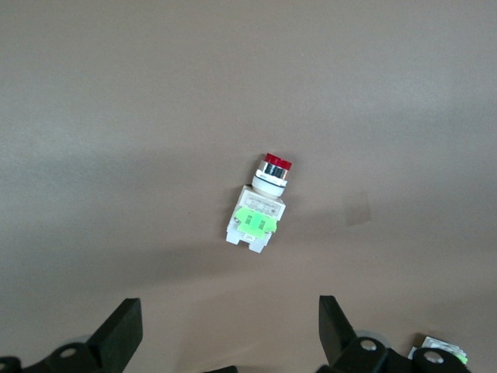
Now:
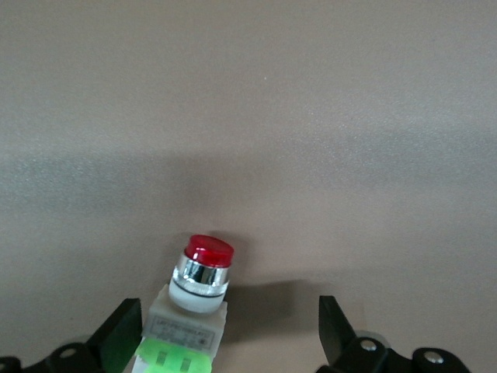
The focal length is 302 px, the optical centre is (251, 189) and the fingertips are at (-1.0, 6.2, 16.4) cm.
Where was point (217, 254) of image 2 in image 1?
[283, 162]
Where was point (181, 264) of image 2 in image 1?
[261, 166]
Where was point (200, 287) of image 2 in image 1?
[273, 179]
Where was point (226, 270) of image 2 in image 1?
[288, 172]
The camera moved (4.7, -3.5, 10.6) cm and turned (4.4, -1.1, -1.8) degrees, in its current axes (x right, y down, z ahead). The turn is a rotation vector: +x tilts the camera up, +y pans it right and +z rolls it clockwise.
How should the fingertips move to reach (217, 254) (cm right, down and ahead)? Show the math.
In image 1: (283, 162)
Lens distortion: small
Without the rotation = (283, 162) rotated by (-4.4, 1.1, 1.8) degrees = (289, 186)
Disparity in x = 289 − 217 = 72 px
Pixels from centre = 289 − 251 = 38 px
Depth = (focal length × move right − pixels from centre × move ahead) ÷ disparity = (302 × 4.7 − 38 × 10.6) ÷ 72 = (1419.4 − 402.8) ÷ 72 = 1016.6 ÷ 72 = 14.1 cm
Right of the camera = (x − centre x) × depth ÷ focal length = (217 − 251) × 14.1 ÷ 302 = -1.6 cm
Down from the camera = (y − centre y) × depth ÷ focal length = (254 − 189) × 14.1 ÷ 302 = 3.0 cm
From the fingertips = (right, down, depth) − fingertips = (-1.6, 3.0, 14.1) − (-1.0, 6.2, 16.4) = (-0.6, -3.2, -2.3) cm
If I closed now, would that point be between the fingertips? no
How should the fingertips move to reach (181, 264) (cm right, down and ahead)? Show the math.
In image 1: (261, 166)
Lens distortion: small
Without the rotation = (261, 166) rotated by (-4.4, 1.1, 1.8) degrees = (267, 190)
Disparity in x = 267 − 181 = 86 px
Pixels from centre = 267 − 251 = 16 px
Depth = (focal length × move right − pixels from centre × move ahead) ÷ disparity = (302 × 4.7 − 16 × 10.6) ÷ 86 = (1419.4 − 169.6) ÷ 86 = 1249.8 ÷ 86 = 14.5 cm
Right of the camera = (x − centre x) × depth ÷ focal length = (181 − 251) × 14.5 ÷ 302 = -3.4 cm
Down from the camera = (y − centre y) × depth ÷ focal length = (264 − 189) × 14.5 ÷ 302 = 3.6 cm
From the fingertips = (right, down, depth) − fingertips = (-3.4, 3.6, 14.5) − (-1.0, 6.2, 16.4) = (-2.4, -2.6, -1.9) cm
If I closed now, would that point be between the fingertips? no
